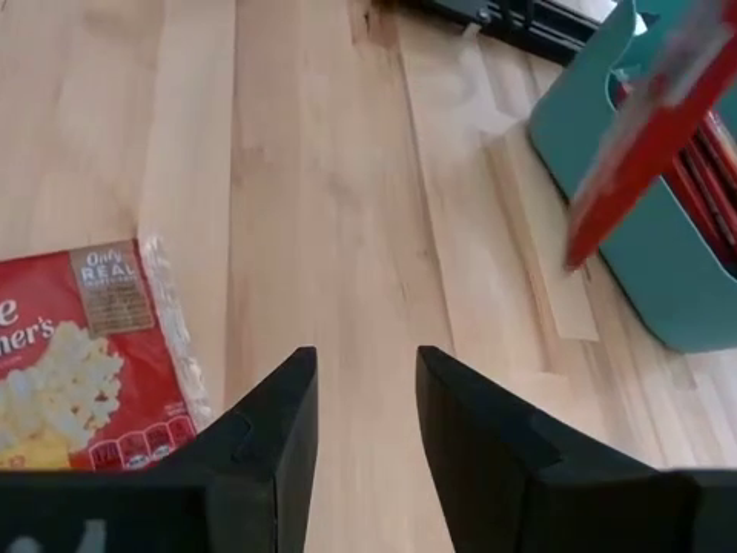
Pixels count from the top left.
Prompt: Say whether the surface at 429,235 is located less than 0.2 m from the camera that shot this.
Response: no

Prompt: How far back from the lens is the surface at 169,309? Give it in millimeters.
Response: About 225 mm from the camera.

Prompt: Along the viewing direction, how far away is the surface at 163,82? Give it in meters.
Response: It's roughly 0.285 m from the lens.

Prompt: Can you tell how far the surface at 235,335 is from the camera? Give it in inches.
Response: Maybe 9.5 in.

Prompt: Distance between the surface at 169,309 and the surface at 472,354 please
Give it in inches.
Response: Approximately 7.1 in.

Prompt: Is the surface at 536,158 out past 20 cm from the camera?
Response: yes

